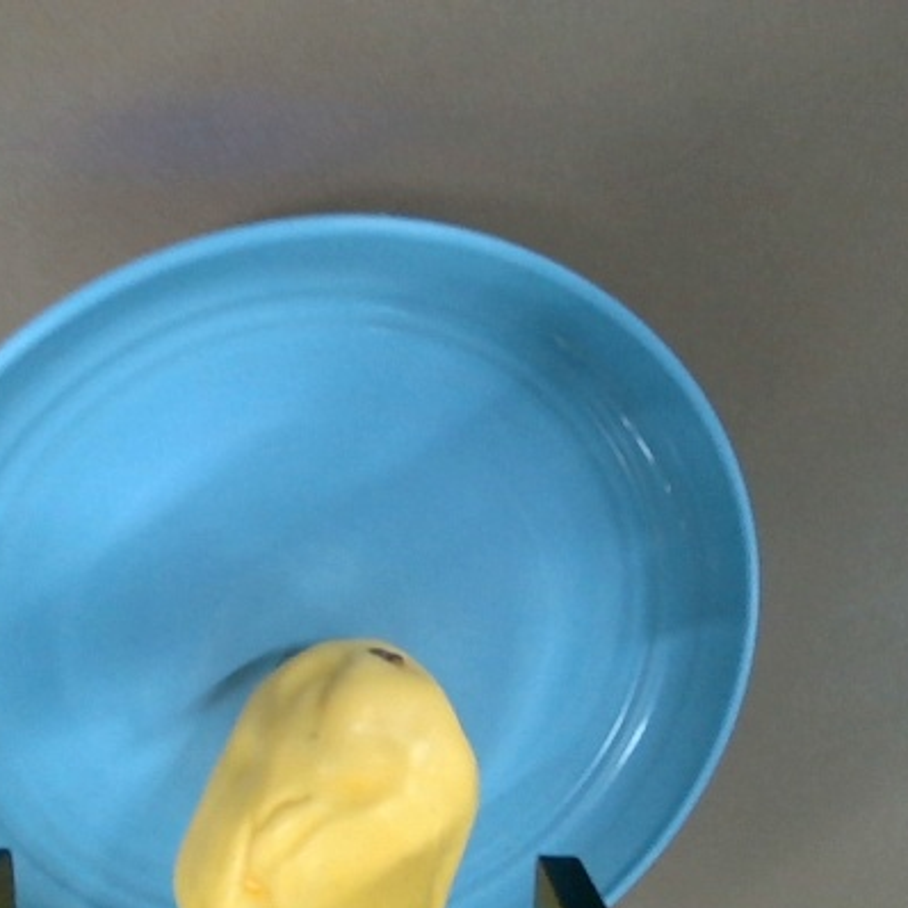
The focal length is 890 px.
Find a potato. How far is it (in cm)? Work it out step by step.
Location: (325, 858)
Endpoints: (206, 791), (442, 905)
Size in pixels = √((442 - 206)² + (905 - 791)²) = 262 px
Actual size ≈ 5.5 cm
Depth = focal length × actual size / size in pixels = 890 × 5.5 / 262 = 18.7 cm
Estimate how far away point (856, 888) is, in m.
0.28
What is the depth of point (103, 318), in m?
0.17
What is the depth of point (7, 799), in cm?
20.4
